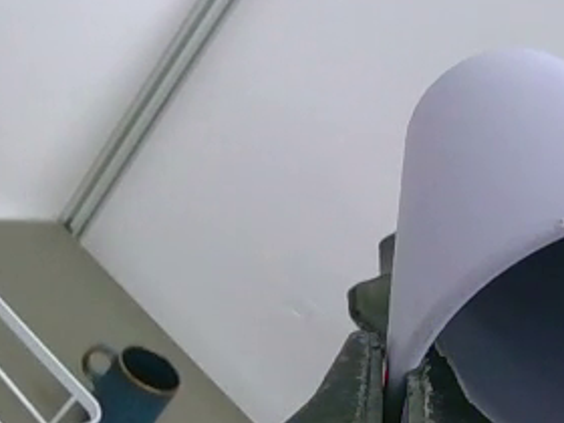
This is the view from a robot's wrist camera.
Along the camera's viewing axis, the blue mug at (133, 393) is 71.2 cm out.
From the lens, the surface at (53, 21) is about 88.6 cm away.
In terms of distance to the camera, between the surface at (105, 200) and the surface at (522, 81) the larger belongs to the surface at (105, 200).
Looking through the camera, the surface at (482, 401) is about 16.9 cm away.
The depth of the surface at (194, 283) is 102.8 cm.
